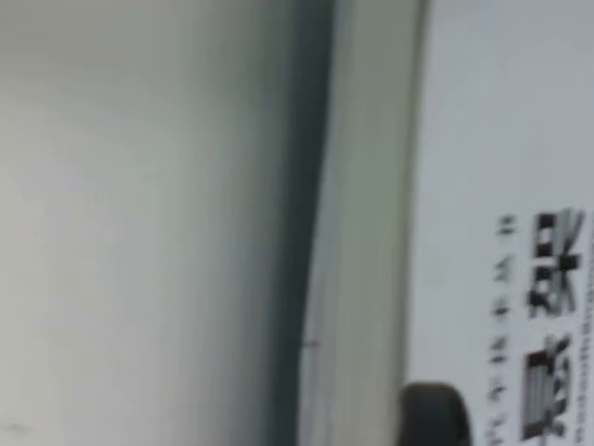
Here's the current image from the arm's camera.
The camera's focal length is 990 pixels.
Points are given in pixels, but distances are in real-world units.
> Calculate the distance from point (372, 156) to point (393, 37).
2.1 centimeters
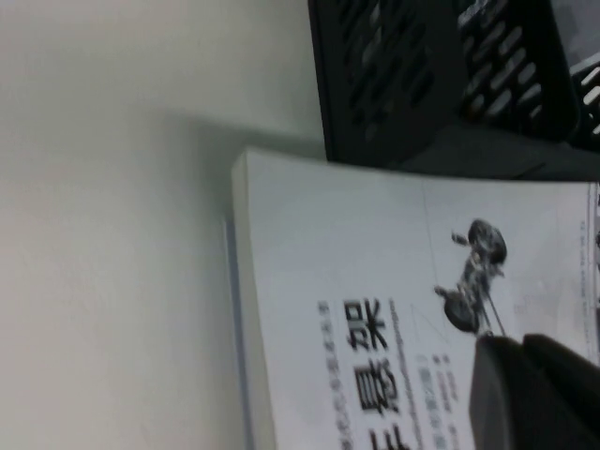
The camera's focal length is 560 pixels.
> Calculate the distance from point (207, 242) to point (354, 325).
8.9 centimeters
